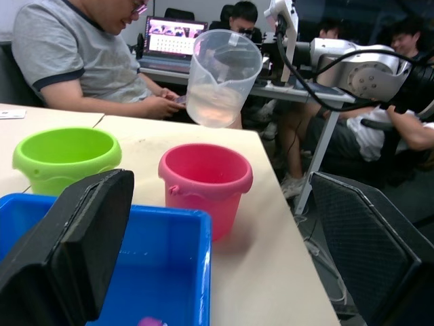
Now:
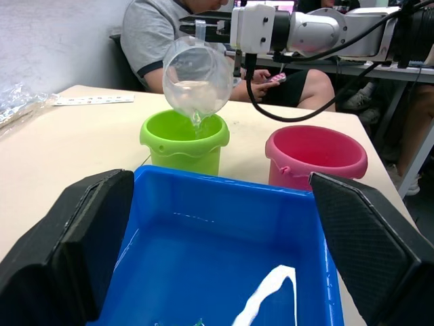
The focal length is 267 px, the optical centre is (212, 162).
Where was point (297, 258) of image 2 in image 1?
[188, 278]
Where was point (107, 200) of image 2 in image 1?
on the gripper
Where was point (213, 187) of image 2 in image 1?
hidden
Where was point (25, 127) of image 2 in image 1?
out of view
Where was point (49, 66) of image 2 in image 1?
out of view
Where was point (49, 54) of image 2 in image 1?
out of view
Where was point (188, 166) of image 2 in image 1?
hidden
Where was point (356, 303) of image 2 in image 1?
on the gripper
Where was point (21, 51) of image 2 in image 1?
out of view
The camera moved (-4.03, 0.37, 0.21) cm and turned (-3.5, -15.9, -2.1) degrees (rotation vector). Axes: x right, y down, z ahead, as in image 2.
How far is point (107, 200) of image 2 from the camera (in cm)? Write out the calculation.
Same point in image 1: it moves with the camera, so can't triangulate
Depth ≈ 7.3 cm
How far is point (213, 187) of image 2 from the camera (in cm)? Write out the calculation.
Same point in image 1: hidden, so can't triangulate
Depth ≈ 28.7 cm
